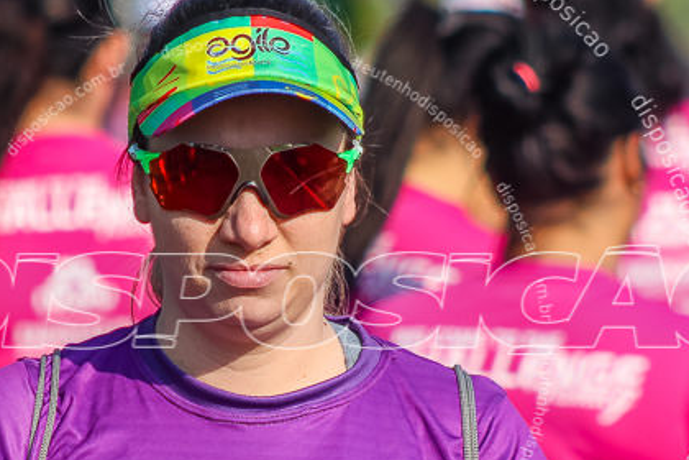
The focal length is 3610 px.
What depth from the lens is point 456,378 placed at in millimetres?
4443

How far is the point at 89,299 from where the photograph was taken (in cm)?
723

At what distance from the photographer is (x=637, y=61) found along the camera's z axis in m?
8.18

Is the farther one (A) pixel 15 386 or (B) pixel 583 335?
(B) pixel 583 335

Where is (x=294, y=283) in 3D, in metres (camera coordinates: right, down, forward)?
(-0.06, 0.06, 4.32)

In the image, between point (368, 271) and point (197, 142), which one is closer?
point (197, 142)

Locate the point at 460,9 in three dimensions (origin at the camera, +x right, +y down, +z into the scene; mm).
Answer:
(243, -464, 7630)

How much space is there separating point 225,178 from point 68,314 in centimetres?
287

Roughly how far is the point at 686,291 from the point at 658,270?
1.04 ft

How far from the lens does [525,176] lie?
6.17 meters

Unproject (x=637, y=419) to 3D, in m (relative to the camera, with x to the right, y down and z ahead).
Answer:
(0.46, 0.30, 5.63)

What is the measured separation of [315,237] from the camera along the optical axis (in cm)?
439

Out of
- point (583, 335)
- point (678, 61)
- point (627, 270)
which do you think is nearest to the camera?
point (583, 335)

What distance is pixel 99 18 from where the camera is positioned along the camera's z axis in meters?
5.92

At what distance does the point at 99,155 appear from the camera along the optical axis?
7.36m

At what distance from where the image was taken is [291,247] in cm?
435

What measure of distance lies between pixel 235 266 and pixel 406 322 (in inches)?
71.3

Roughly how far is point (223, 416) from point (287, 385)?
0.39 feet

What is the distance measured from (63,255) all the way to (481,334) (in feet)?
5.04

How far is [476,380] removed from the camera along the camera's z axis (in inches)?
175

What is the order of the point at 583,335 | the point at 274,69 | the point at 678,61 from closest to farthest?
the point at 274,69
the point at 583,335
the point at 678,61

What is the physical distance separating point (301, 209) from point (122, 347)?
0.31 meters

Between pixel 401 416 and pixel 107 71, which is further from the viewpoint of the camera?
pixel 107 71
